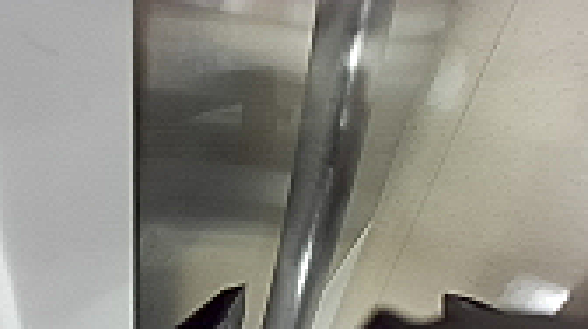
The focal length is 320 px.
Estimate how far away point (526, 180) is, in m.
0.736
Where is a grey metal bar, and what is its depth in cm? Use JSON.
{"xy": [351, 26], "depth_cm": 12.8}
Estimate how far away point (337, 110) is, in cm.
13.6
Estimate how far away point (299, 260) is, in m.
0.162
